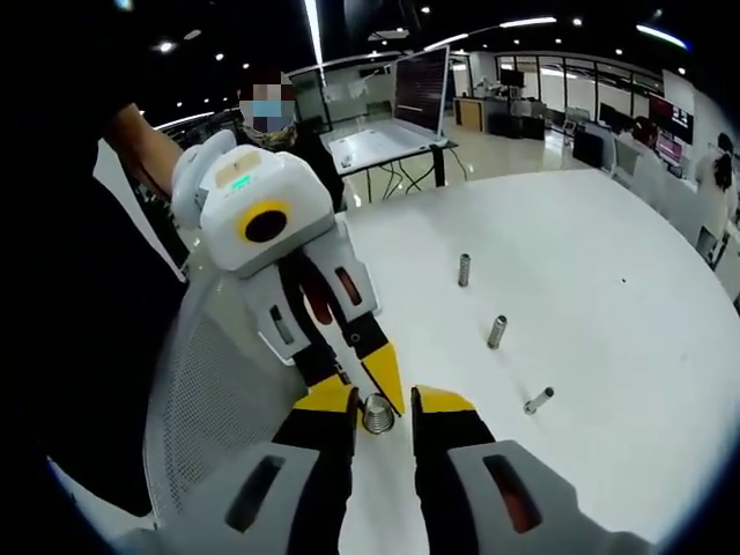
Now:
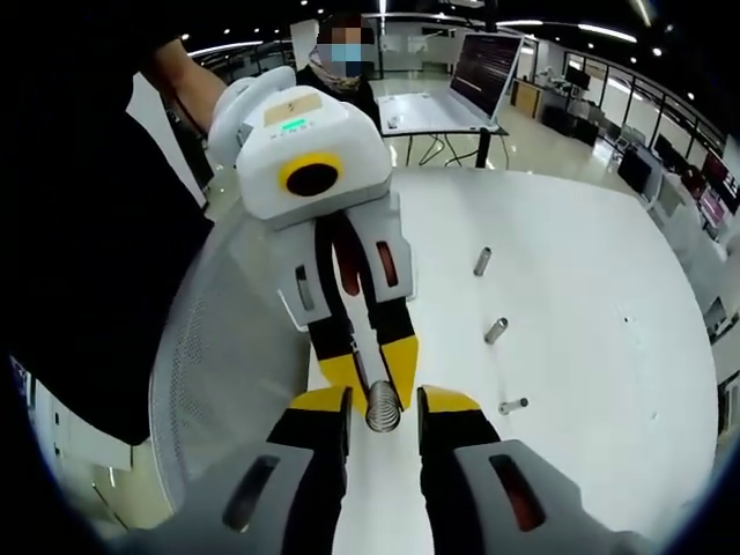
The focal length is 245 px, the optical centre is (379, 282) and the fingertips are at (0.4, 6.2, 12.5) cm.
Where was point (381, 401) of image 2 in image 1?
[375, 411]
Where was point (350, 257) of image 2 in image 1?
[317, 289]
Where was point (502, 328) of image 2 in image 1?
[502, 326]
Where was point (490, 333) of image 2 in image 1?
[492, 337]
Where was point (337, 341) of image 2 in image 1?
[321, 365]
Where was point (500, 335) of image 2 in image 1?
[502, 335]
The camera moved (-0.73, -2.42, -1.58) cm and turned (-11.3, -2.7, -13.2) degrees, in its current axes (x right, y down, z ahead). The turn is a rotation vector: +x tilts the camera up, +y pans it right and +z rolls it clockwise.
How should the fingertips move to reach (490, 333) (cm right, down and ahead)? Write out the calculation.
Match in image 1: (492, 337)
Lens distortion: too large to triangulate
Depth by eye ≈ 29.6 cm
Right of the camera ≈ 14.7 cm
Down from the camera ≈ 6.7 cm
From the fingertips = (right, down, depth) − fingertips = (14.7, 6.7, 29.6) − (0.4, 6.2, 12.5) = (14.3, 0.5, 17.1) cm
Between the fingers? no
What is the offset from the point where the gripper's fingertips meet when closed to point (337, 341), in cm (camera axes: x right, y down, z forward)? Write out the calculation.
Match in image 1: (321, 365)
Lens distortion: small
Corrected for the turn = (321, 365) rotated by (11.3, 2.7, 13.2) degrees = (324, 301)
Shift in y = 301 − 341 = -40 px
Pixels from centre = 301 − 282 = 19 px
Depth = (focal length × move down − pixels from centre × move ahead) ÷ shift = (245 × (-2.42) − 19 × (-1.58)) ÷ (-40) = (-592.9 − (-30.02)) ÷ (-40) = -562.88 ÷ (-40) = 14.1 cm
Right of the camera = (x − centre x) × depth ÷ focal length = (337 − 379) × 14.1 ÷ 245 = -2.4 cm
Down from the camera = (y − centre y) × depth ÷ focal length = (341 − 282) × 14.1 ÷ 245 = 3.4 cm
From the fingertips = (right, down, depth) − fingertips = (-2.4, 3.4, 14.1) − (0.4, 6.2, 12.5) = (-2.8, -2.8, 1.6) cm
Between the fingers? no
